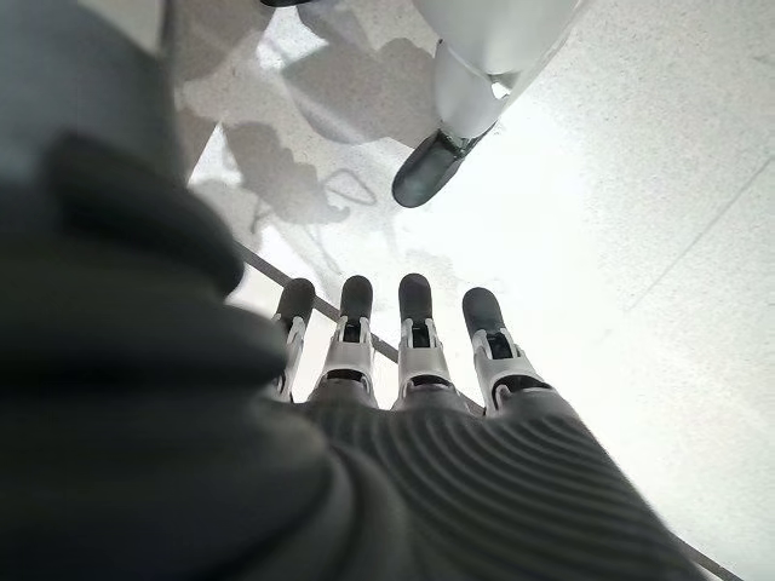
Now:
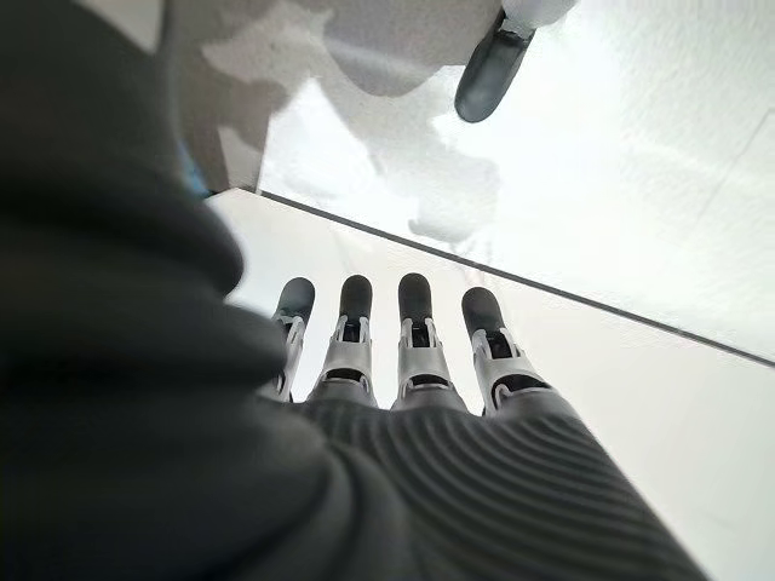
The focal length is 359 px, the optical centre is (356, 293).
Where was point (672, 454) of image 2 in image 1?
out of view
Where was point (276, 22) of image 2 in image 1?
[245, 51]
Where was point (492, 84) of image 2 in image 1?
[427, 178]
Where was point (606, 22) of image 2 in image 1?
[537, 157]
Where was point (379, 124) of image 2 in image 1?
[318, 178]
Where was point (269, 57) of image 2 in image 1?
[228, 79]
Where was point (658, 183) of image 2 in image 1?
[552, 312]
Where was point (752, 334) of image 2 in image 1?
hidden
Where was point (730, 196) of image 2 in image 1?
[612, 343]
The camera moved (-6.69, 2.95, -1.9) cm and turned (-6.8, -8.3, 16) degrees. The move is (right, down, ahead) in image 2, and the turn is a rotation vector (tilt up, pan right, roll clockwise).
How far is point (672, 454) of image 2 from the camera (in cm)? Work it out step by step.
Same point in image 1: out of view, so can't triangulate
Depth ≈ 27.9 cm
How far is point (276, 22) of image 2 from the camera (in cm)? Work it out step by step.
Same point in image 1: (245, 51)
Lens distortion: small
With the camera's turn undone = (245, 51) rotated by (6.8, 8.3, -16) degrees = (223, 34)
Disparity in x = 223 - 276 = -53 px
Pixels from centre = 223 - 356 = -133 px
Depth = (focal length · move right - pixels from centre · move ahead) / disparity = (359 · (-6.69) - (-133) · (-1.9)) / (-53) = (-2401.71 - 252.7) / (-53) = -2654.41 / (-53) = 50.1 cm
